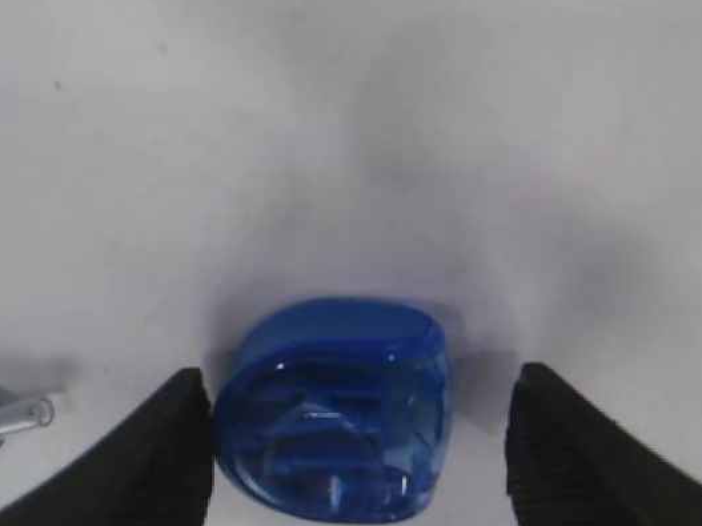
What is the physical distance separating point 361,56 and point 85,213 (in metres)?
0.055

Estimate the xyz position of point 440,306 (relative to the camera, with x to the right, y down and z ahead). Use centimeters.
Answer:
(1.6, 0.8, 12.0)

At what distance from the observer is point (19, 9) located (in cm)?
10.4

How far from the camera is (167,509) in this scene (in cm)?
9.6

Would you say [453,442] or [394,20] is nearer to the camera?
[394,20]

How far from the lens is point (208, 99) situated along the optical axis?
0.354ft

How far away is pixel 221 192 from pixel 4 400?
60 millimetres

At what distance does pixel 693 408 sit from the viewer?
0.126 m

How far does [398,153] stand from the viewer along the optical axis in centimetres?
11.0

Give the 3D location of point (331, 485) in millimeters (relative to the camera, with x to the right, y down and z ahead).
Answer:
(-3, 38, 113)

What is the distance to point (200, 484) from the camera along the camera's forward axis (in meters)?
0.111

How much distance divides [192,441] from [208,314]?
25 millimetres

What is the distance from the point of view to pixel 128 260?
118 millimetres

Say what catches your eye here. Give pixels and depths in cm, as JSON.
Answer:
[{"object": "blue pencil sharpener", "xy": [335, 410], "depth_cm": 10.9}]

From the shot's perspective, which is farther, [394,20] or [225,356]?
[225,356]

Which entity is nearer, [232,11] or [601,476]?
[601,476]

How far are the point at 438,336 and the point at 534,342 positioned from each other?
0.023 metres

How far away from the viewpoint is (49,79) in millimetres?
108
